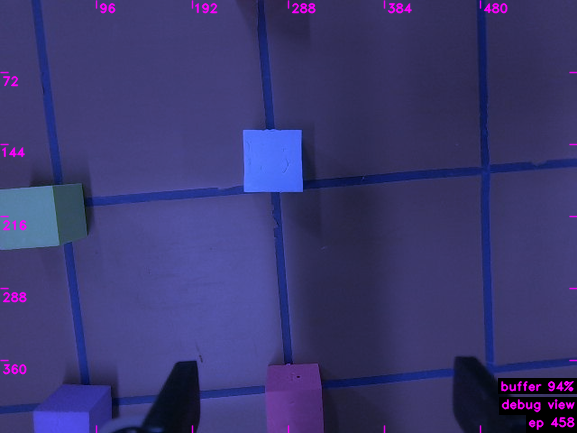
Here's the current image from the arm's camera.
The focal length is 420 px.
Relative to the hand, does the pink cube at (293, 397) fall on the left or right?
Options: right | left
left
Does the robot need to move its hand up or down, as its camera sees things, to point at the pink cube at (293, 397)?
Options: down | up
down
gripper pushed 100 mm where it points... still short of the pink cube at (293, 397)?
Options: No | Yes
Yes
